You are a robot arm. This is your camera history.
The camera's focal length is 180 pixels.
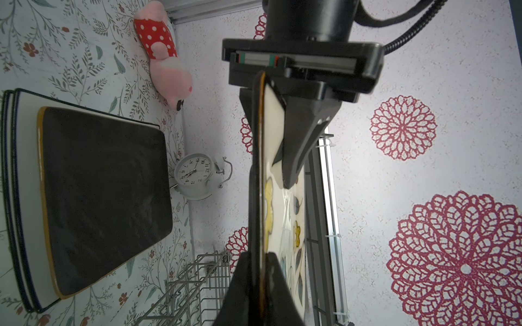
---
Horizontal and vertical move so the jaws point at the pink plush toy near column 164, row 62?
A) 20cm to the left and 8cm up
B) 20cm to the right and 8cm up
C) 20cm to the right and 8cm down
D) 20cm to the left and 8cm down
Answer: A
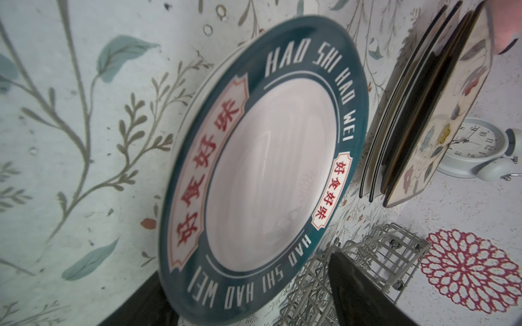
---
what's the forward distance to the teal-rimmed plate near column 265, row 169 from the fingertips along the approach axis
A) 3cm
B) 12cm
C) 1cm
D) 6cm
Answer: D
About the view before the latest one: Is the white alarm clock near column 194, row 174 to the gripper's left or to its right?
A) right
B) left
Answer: B
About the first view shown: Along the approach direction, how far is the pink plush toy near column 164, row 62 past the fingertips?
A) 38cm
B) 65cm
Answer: A
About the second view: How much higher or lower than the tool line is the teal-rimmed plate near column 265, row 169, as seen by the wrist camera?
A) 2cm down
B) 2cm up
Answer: B
